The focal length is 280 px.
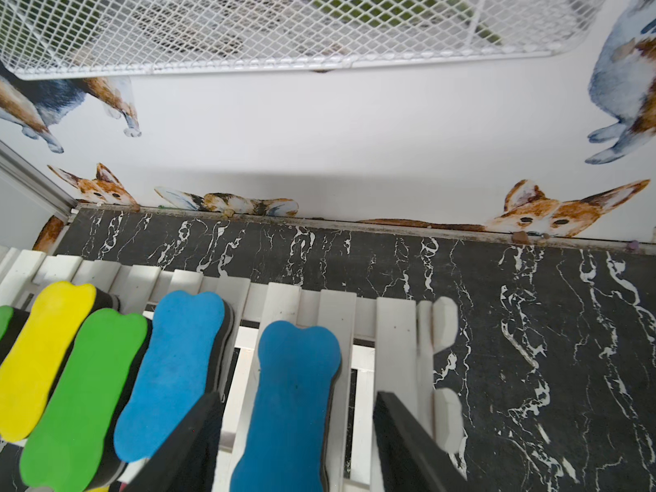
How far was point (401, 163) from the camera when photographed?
1.348ft

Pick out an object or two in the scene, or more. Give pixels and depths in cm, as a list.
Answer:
- darker blue eraser (291, 396): 11.8 cm

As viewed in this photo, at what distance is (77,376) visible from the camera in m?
0.12

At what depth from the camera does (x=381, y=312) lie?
0.15m

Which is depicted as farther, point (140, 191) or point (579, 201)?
point (140, 191)

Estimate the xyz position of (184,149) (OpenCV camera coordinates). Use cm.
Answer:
(-23.6, -14.7, 43.0)

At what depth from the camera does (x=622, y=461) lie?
0.35 metres

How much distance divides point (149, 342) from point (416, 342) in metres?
0.14

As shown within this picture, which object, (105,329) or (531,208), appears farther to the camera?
(531,208)

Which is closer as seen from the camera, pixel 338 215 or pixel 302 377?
pixel 302 377

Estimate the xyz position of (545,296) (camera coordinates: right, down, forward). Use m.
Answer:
(0.312, 0.068, 0.436)

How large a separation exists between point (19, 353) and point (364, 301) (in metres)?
0.18

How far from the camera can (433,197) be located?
46.2 centimetres

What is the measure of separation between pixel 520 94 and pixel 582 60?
1.87 inches

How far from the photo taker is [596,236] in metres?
0.49

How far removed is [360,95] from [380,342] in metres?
0.28

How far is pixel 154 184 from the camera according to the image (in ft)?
1.69

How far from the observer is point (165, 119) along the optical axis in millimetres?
384
